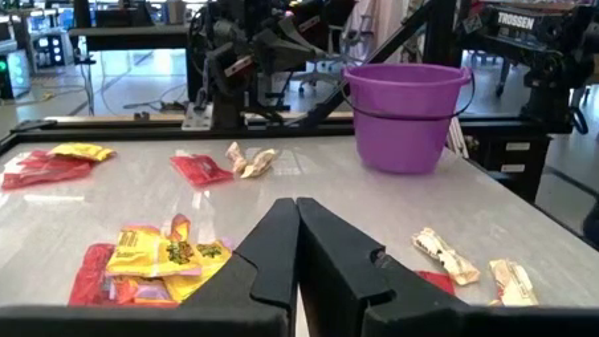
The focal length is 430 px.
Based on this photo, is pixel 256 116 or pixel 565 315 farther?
pixel 256 116

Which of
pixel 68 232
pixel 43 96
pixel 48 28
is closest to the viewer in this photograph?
pixel 68 232

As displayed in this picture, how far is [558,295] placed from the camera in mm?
381

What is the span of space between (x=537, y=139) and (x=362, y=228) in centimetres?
53.5

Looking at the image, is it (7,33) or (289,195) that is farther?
(7,33)

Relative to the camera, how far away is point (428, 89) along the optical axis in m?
0.53

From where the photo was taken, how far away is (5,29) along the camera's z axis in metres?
4.15

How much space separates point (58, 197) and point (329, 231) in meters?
0.52

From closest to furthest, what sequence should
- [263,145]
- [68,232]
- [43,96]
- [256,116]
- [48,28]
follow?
[68,232], [263,145], [256,116], [43,96], [48,28]

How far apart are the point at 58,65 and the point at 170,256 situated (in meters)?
5.47

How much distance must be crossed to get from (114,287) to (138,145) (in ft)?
1.27

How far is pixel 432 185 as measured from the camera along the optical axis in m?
0.58

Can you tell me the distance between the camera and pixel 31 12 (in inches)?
163.23

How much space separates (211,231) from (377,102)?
0.25 metres

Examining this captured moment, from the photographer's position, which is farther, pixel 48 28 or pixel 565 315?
pixel 48 28

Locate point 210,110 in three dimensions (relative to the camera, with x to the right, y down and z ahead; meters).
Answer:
(-0.179, -0.115, 0.839)

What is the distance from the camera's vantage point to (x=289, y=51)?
1.776ft

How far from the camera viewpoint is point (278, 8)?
602 mm

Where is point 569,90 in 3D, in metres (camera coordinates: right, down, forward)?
(0.488, -0.142, 0.820)

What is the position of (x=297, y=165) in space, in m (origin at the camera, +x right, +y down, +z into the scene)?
(-0.004, -0.005, 0.633)

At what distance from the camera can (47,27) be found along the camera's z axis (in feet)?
14.96

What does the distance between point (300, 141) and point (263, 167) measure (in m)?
0.14

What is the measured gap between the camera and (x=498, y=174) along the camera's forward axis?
0.82m
